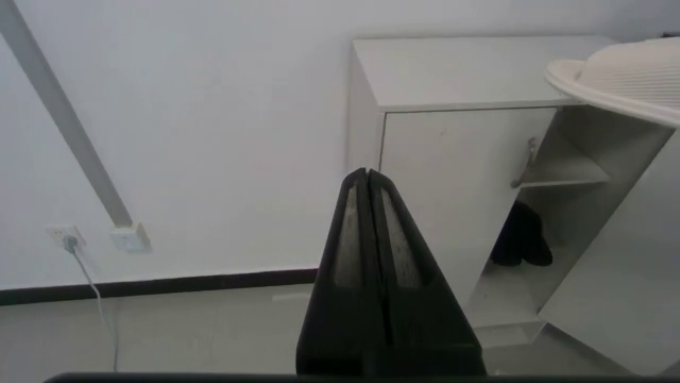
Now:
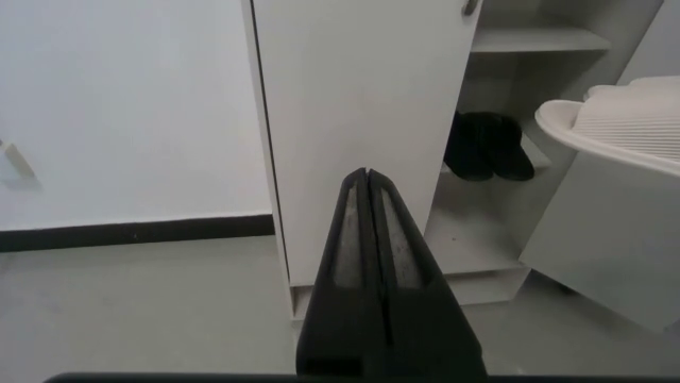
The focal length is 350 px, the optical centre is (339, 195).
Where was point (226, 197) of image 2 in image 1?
[300, 255]
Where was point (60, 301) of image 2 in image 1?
[171, 340]
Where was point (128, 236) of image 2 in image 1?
[217, 284]
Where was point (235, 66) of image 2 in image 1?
[323, 171]
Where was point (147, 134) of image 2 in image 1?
[247, 215]
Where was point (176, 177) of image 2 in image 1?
[263, 243]
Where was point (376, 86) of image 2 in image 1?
[453, 231]
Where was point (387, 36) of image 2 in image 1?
[465, 208]
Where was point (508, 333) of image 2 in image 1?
[528, 369]
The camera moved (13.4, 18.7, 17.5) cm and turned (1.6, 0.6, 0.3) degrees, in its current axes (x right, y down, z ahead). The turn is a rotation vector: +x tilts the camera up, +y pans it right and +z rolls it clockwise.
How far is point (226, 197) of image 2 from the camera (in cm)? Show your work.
Match in image 1: (300, 255)
Lens distortion: small
Without the rotation = (300, 255) rotated by (-1.6, -0.6, -0.3) degrees = (296, 265)
Shift in x = 296 - 226 = 70 px
Pixels from centre = 296 - 339 = -43 px
Depth = (focal length × move right - pixels from centre × move ahead) / shift = (350 × 13.4 - (-43) × 17.5) / 70 = (4690 - (-752.5)) / 70 = 5442.5 / 70 = 77.8 cm
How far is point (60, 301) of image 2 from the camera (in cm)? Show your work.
Match in image 1: (171, 340)
Lens distortion: small
Without the rotation = (171, 340) rotated by (-1.6, -0.6, -0.3) degrees = (165, 353)
Shift in x = 165 - 60 = 105 px
Pixels from centre = 165 - 339 = -174 px
Depth = (focal length × move right - pixels from centre × move ahead) / shift = (350 × 13.4 - (-174) × 17.5) / 105 = (4690 - (-3045)) / 105 = 7735 / 105 = 73.7 cm
